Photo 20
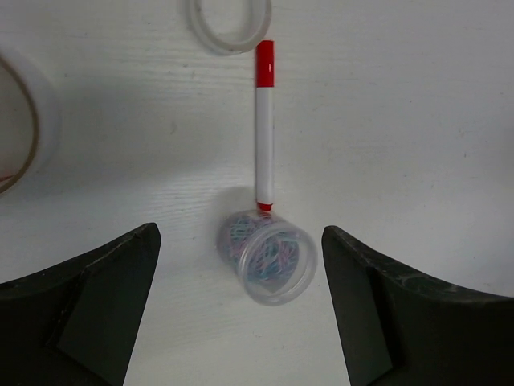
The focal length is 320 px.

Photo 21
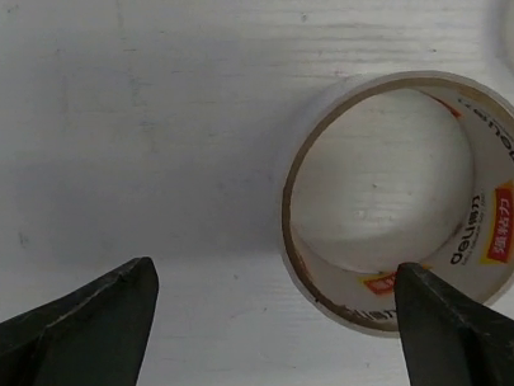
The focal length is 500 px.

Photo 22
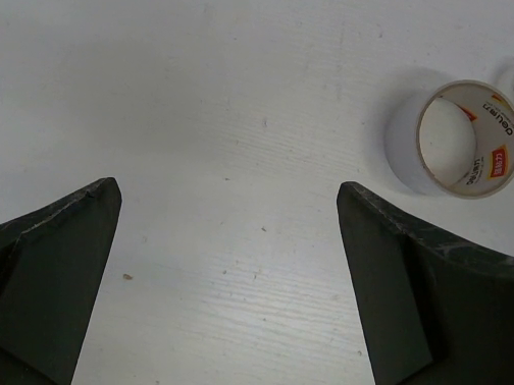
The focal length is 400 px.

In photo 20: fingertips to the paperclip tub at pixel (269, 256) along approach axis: 1.1 in
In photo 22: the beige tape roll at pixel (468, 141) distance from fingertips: 10.4 in
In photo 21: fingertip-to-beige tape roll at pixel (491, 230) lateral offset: right 3.0 in
